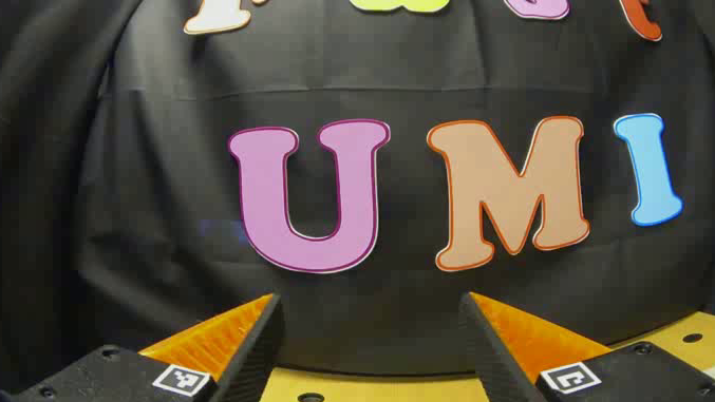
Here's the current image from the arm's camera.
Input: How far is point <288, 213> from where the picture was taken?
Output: Around 24.5 inches
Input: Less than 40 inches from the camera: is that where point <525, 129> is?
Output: Yes
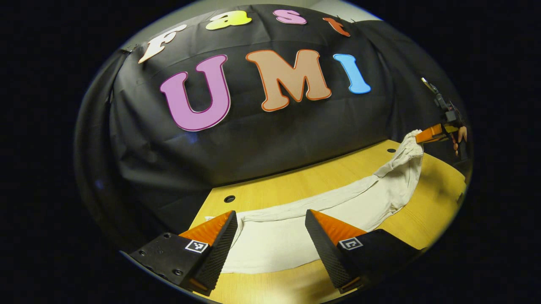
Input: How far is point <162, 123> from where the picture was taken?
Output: Around 16.3 inches
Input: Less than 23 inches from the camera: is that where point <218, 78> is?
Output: Yes
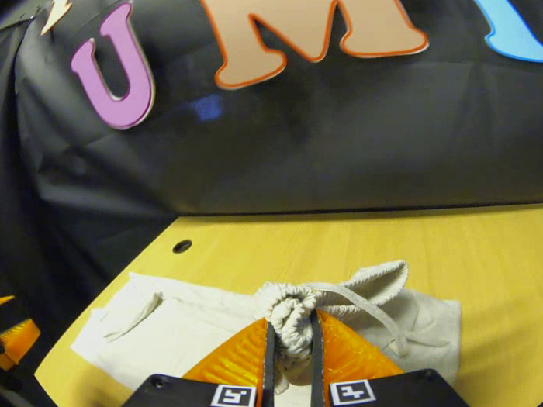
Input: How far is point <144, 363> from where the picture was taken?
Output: Around 10.9 inches
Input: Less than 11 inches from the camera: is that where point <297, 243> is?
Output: No
